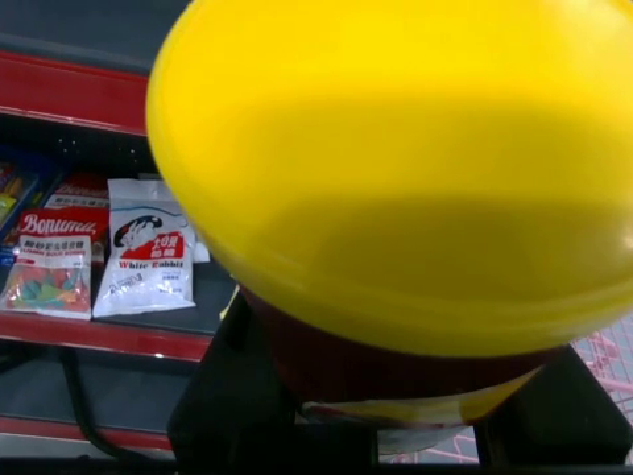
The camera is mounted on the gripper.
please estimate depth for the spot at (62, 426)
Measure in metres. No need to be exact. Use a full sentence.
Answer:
The camera is separated from the spot at (62, 426) by 0.90 m.
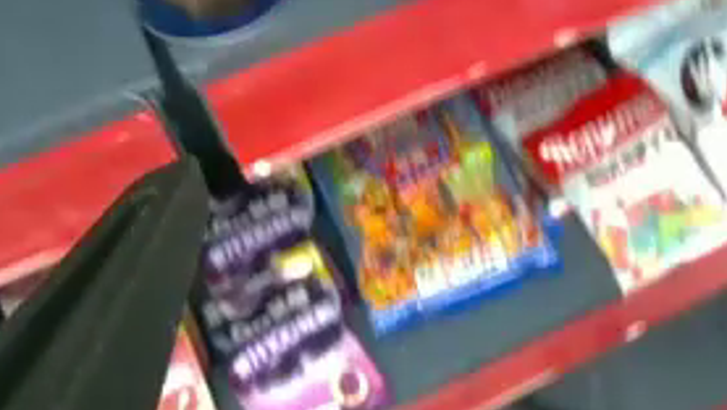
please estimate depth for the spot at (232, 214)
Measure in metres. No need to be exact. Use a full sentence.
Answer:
The camera is separated from the spot at (232, 214) by 0.76 m.
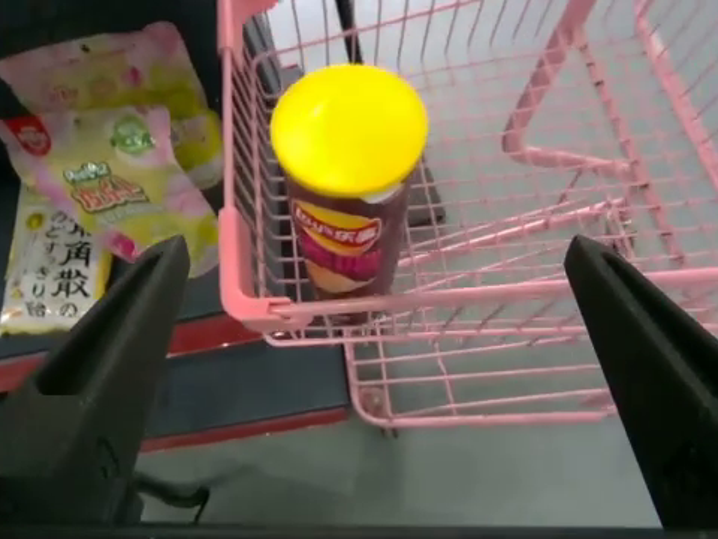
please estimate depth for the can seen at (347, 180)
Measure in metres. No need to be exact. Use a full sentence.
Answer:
The camera is separated from the can seen at (347, 180) by 0.21 m.
